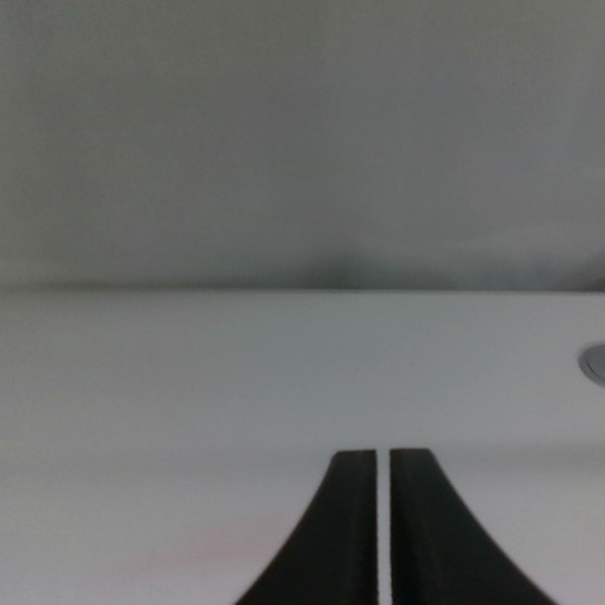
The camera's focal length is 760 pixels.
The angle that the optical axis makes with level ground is 34 deg.
